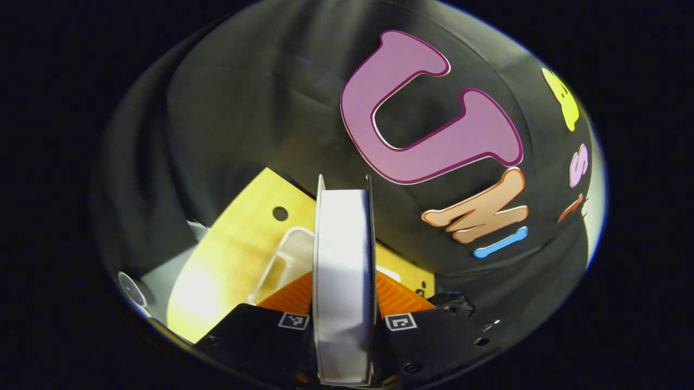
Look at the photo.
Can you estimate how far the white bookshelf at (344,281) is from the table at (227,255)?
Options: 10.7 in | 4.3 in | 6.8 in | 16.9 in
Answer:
16.9 in
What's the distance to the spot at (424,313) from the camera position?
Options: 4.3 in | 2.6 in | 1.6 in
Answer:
2.6 in
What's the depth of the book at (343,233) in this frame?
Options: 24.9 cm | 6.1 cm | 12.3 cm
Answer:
12.3 cm
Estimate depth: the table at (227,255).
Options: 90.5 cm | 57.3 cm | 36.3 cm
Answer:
36.3 cm
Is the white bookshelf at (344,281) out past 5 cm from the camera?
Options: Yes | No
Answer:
Yes
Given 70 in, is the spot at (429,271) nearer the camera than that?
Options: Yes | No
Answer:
Yes
